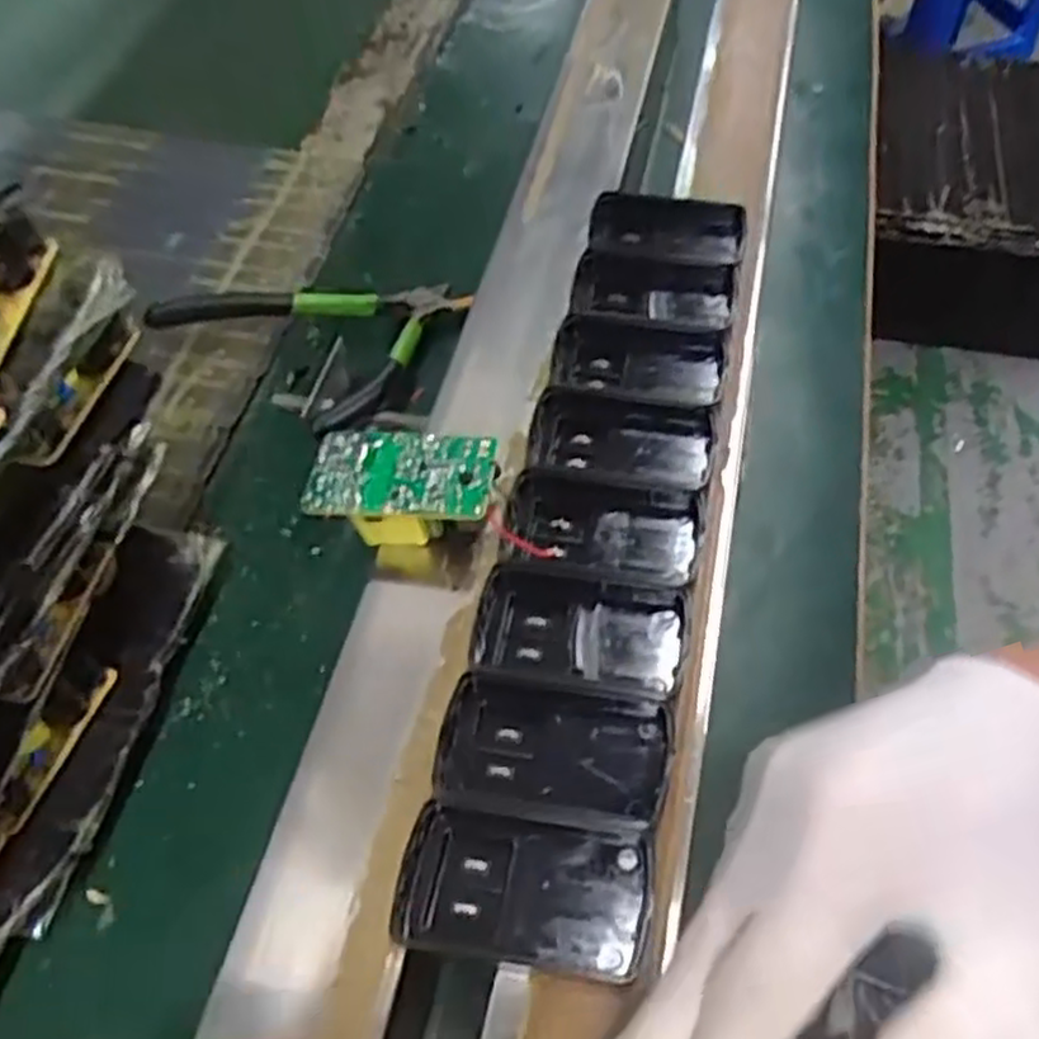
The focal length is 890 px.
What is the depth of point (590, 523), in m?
0.313
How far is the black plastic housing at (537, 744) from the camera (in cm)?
27.5
